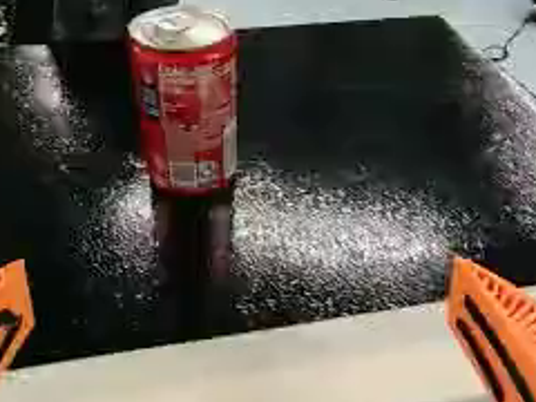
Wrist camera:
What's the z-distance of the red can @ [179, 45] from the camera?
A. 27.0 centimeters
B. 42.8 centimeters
A

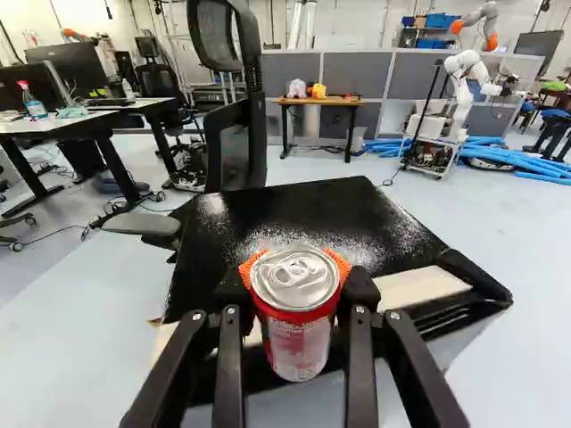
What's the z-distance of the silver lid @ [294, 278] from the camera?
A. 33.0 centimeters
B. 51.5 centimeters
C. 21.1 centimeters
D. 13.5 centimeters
D

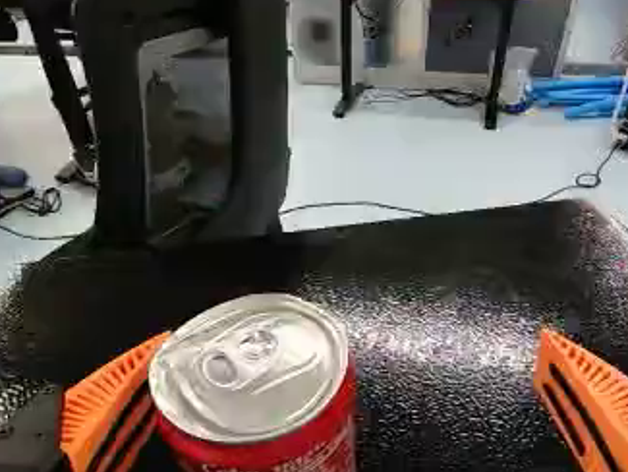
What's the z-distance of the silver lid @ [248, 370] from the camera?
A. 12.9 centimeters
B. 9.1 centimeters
A

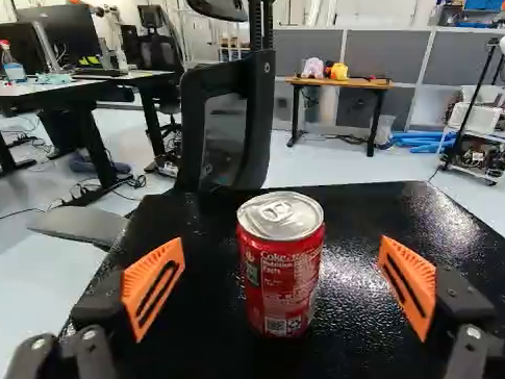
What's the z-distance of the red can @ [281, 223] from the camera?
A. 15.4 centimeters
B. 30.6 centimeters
A

